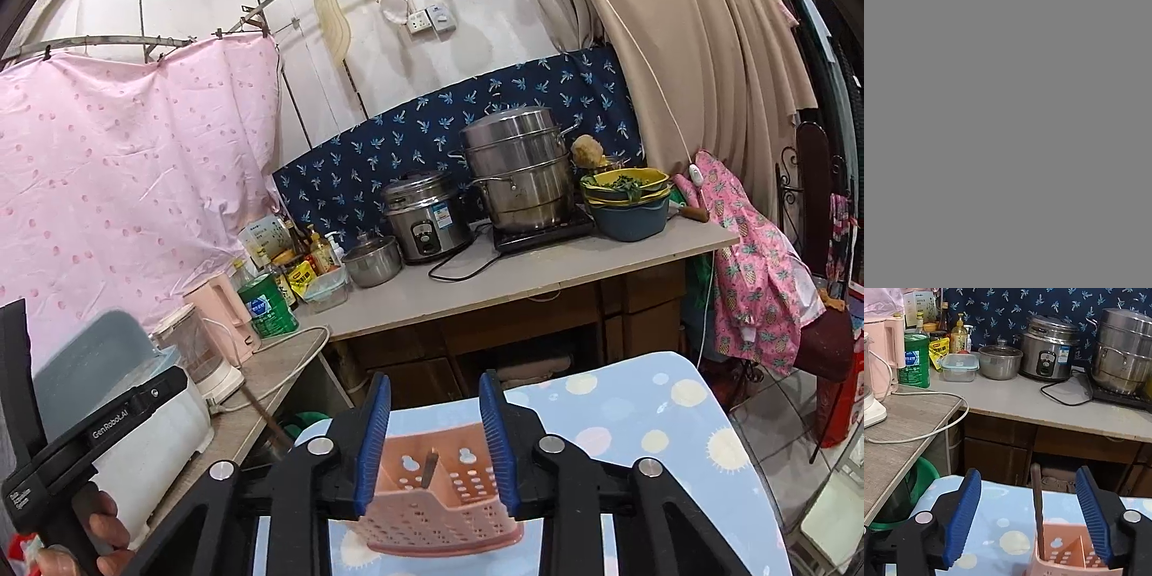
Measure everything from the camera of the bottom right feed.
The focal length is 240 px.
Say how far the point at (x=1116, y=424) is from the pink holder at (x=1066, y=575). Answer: 61.0 centimeters
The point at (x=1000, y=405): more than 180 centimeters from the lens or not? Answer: no
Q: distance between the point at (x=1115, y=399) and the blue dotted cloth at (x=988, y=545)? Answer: 72.7 centimeters
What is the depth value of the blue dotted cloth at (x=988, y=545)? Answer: 38.3 centimeters
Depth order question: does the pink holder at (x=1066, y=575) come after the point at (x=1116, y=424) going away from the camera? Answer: no
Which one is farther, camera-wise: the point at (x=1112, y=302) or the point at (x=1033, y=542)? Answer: the point at (x=1112, y=302)
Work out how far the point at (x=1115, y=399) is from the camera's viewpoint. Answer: 84.7 centimeters
